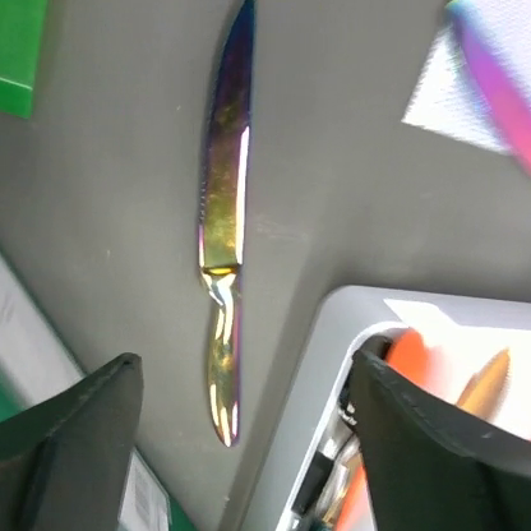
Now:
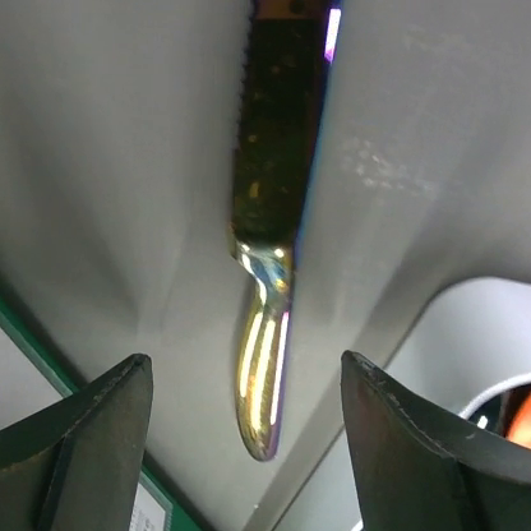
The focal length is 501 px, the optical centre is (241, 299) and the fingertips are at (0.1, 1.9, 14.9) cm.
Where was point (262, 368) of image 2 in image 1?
[225, 363]
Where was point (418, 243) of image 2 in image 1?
[305, 268]
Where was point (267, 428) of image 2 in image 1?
[231, 412]
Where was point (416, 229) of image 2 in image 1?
[303, 260]
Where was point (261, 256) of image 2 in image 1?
[218, 284]
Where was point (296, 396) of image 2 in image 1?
[248, 387]
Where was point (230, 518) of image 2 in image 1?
[207, 514]
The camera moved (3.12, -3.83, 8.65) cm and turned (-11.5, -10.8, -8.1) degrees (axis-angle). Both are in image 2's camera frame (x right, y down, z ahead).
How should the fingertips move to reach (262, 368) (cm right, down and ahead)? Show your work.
Match in image 1: (225, 363)
Lens distortion: small
With the camera's turn undone = (225, 363) rotated by (11.5, 10.8, 8.1) degrees = (318, 266)
Disparity in y = 266 − 368 = -102 px
Pixels from centre = 266 − 299 = -33 px
Depth = (focal length × move down − pixels from centre × move ahead) / disparity = (501 × (-3.83) − (-33) × 8.65) / (-102) = (-1918.83 − (-285.45)) / (-102) = -1633.38 / (-102) = 16.0 cm
Right of the camera = (x − centre x) × depth / focal length = (262 − 241) × 16.0 / 501 = 0.7 cm
Down from the camera = (y − centre y) × depth / focal length = (368 − 299) × 16.0 / 501 = 2.2 cm
Offset = (right, down, depth) − fingertips = (0.7, 2.2, 16.0) − (0.1, 1.9, 14.9) = (0.6, 0.3, 1.1) cm
Between the fingers? maybe
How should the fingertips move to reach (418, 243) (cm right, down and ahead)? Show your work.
Match in image 1: (305, 268)
Lens distortion: small
With the camera's turn undone = (305, 268) rotated by (11.5, 10.8, 8.1) degrees = (420, 178)
Disparity in y = 178 − 243 = -65 px
Pixels from centre = 178 − 299 = -121 px
Depth = (focal length × move down − pixels from centre × move ahead) / disparity = (501 × (-3.83) − (-121) × 8.65) / (-65) = (-1918.83 − (-1046.65)) / (-65) = -872.18 / (-65) = 13.4 cm
Right of the camera = (x − centre x) × depth / focal length = (418 − 241) × 13.4 / 501 = 4.7 cm
Down from the camera = (y − centre y) × depth / focal length = (243 − 299) × 13.4 / 501 = -1.5 cm
Offset = (right, down, depth) − fingertips = (4.7, -1.5, 13.4) − (0.1, 1.9, 14.9) = (4.6, -3.4, -1.5) cm
Between the fingers? no
